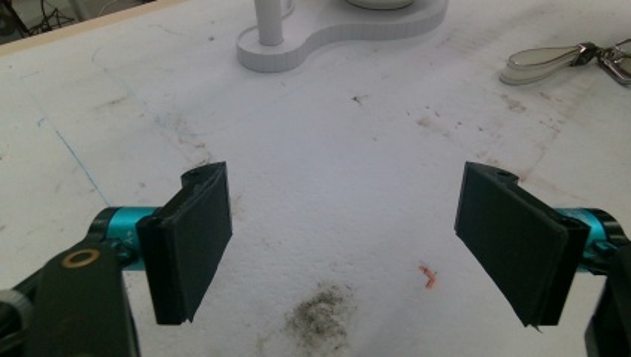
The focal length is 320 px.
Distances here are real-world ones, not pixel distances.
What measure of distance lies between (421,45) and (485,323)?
0.246m

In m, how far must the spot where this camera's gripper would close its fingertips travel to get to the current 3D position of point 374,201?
0.070

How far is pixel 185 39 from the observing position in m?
0.296

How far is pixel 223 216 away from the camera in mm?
96

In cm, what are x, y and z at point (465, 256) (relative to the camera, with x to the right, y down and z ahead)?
(7.4, 3.9, 15.7)

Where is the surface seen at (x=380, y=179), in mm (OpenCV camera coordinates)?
(39, 1, 189)

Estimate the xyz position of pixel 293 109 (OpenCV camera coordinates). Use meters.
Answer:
(-0.014, -0.049, 0.231)

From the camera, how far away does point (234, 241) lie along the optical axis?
160 millimetres

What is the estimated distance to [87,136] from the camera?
0.685ft

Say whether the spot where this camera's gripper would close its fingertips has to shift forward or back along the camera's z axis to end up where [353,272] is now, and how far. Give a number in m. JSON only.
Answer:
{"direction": "forward", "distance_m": 0.038}

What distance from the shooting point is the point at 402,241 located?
0.162m

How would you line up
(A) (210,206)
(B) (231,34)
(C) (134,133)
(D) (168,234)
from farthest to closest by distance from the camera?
(B) (231,34)
(C) (134,133)
(A) (210,206)
(D) (168,234)

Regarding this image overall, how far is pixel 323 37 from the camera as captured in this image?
0.287 m

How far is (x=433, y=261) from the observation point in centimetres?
15.5

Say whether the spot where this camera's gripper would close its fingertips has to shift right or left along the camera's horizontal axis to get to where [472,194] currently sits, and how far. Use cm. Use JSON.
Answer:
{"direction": "right", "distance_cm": 3.7}

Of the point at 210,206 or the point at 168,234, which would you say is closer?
the point at 168,234

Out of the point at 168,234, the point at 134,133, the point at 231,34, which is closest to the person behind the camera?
the point at 168,234

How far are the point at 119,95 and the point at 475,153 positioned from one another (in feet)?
0.832

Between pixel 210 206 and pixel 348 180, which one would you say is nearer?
pixel 210 206

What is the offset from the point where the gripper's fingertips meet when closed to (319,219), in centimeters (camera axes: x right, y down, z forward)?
(-0.8, 1.5, 5.7)

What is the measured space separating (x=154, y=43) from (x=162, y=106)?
0.321 ft

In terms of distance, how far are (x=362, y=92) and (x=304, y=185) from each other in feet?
0.331

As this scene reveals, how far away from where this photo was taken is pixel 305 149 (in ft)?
0.669

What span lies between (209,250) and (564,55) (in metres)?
0.311

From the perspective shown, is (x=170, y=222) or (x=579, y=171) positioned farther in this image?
(x=579, y=171)

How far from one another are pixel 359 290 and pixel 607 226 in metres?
0.094

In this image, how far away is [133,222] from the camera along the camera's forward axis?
0.249 ft
